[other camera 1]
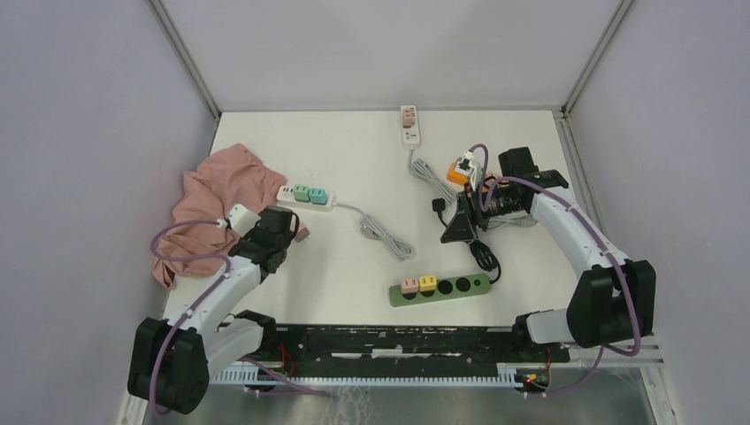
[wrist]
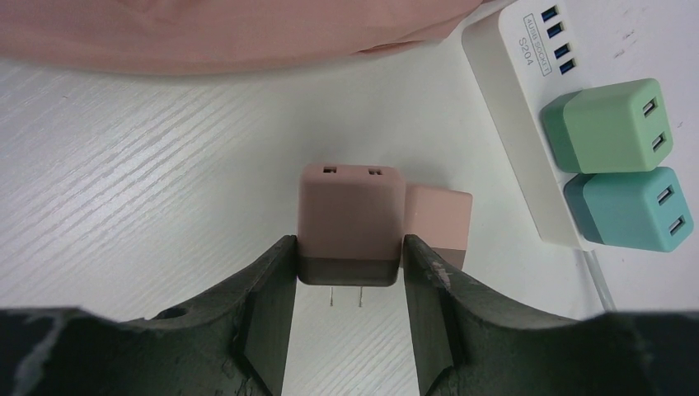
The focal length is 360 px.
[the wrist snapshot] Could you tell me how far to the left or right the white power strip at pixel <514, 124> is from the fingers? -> 98 mm to the right
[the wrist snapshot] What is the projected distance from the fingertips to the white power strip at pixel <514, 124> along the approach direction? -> Around 88 mm
